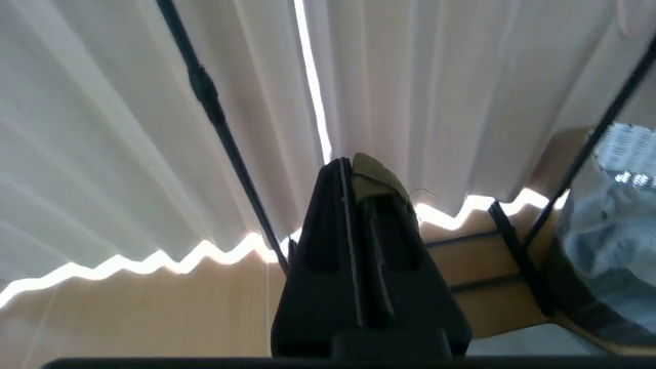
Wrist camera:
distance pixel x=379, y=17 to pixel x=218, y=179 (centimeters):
61.5
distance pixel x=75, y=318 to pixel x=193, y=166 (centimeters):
82.4
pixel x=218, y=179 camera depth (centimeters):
97.8
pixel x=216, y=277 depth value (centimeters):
121.2
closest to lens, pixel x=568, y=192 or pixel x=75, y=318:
pixel x=568, y=192
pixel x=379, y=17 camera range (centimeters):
63.7
